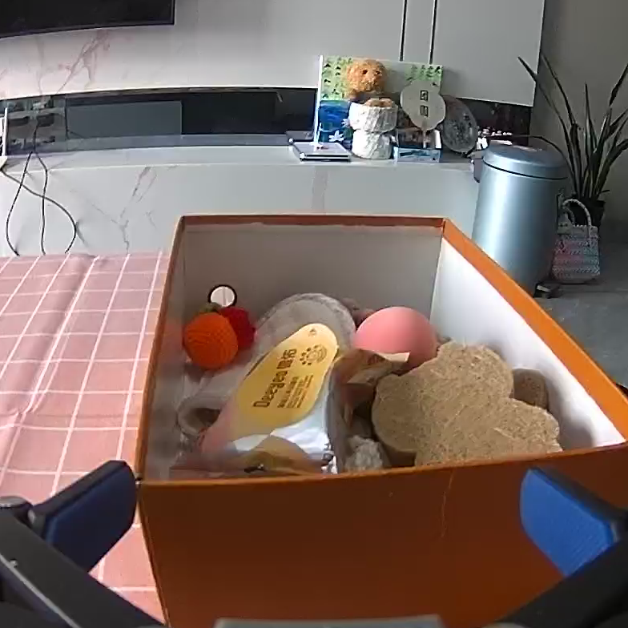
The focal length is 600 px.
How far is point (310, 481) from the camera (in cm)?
19.7
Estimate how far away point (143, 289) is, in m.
0.593
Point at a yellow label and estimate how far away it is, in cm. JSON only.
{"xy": [288, 388], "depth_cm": 29.3}
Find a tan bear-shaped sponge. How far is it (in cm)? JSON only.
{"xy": [461, 407], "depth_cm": 29.4}
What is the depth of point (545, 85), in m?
1.866
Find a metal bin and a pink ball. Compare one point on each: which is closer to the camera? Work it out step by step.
Metal bin: pixel (520, 210), depth ≈ 154.4 cm
Pink ball: pixel (392, 332), depth ≈ 35.4 cm
Compare the depths: 35.4 < 154.4
Answer: pink ball
